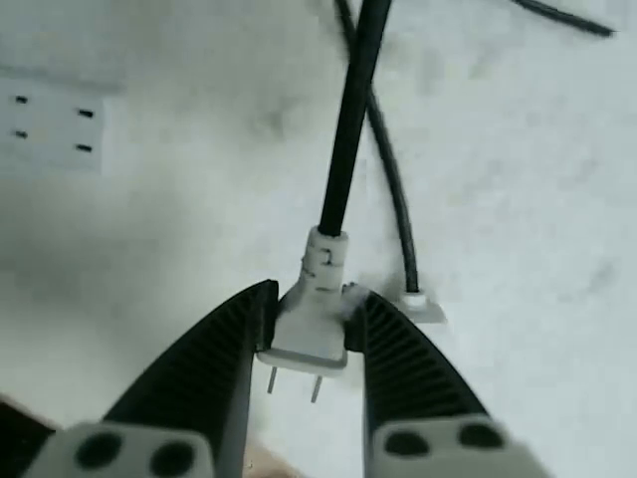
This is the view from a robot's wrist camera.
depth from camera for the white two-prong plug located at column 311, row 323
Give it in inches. 4.8 inches
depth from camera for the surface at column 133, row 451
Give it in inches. 2.8 inches
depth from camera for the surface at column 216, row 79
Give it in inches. 6.5 inches
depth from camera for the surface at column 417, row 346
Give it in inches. 4.1 inches
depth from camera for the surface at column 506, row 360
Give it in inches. 8.2 inches
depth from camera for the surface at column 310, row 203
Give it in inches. 7.1 inches
